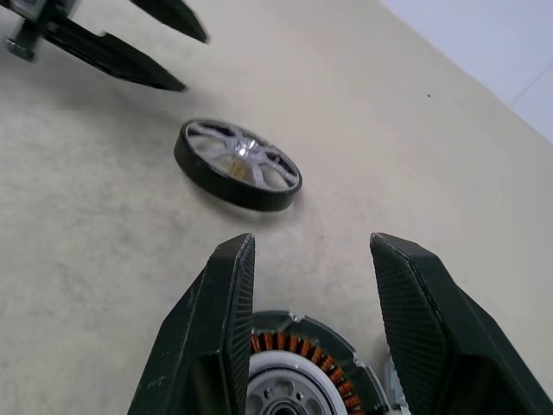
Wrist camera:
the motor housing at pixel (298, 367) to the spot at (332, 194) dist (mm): 139
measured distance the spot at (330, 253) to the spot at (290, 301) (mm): 47
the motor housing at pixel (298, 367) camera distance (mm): 144
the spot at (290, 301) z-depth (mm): 187
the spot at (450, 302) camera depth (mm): 65
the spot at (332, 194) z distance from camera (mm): 255
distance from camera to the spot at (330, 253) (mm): 219
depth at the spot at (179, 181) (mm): 210
